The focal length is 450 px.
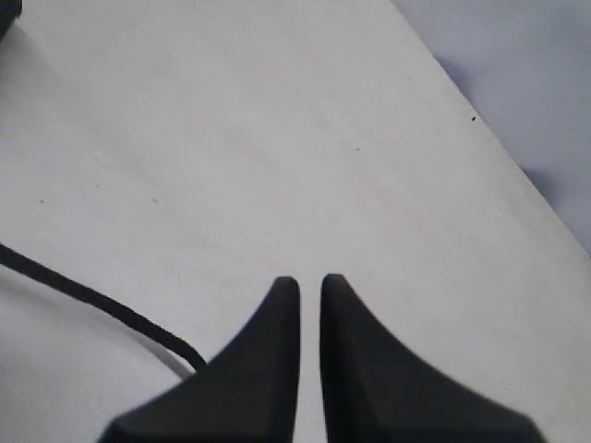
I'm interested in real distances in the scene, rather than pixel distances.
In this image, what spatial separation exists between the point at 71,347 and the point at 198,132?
152 millimetres

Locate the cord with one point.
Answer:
[92,299]

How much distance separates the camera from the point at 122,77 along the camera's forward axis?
29.0cm

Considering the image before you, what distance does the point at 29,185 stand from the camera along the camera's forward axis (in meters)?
0.25

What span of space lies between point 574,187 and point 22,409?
1.799ft

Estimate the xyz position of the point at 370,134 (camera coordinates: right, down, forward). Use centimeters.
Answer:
(6.9, -6.2, 41.2)

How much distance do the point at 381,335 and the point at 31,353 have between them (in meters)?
0.21

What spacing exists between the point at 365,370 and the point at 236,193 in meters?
0.26

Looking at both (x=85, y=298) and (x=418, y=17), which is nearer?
(x=85, y=298)

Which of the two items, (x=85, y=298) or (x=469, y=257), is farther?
(x=469, y=257)

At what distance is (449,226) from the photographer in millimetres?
447

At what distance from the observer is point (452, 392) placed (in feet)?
0.21

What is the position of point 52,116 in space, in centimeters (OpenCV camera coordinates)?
(-13.8, -4.9, 26.1)

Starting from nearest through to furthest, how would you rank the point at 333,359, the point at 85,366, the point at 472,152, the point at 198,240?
the point at 333,359 < the point at 85,366 < the point at 198,240 < the point at 472,152

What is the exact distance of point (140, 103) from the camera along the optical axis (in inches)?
11.52

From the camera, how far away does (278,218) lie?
335 millimetres

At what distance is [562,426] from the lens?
0.48 meters

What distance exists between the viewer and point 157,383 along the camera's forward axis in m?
0.26
